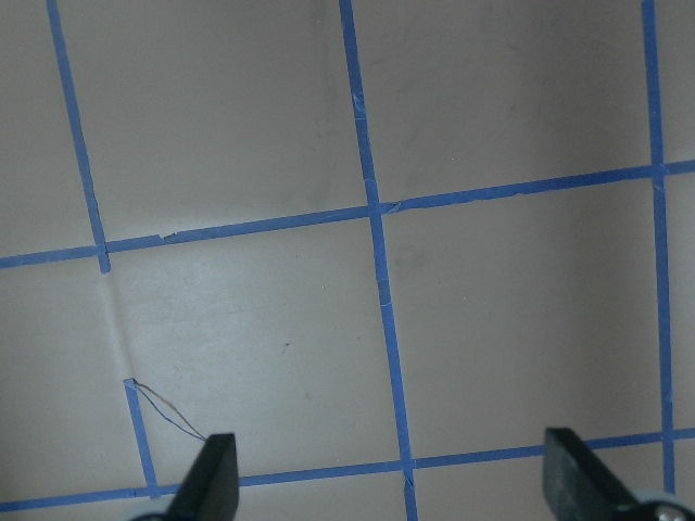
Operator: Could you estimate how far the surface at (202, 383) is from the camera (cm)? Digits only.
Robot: 46.7
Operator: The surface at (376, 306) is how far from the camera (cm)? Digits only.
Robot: 44.8
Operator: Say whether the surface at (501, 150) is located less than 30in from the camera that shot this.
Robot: Yes
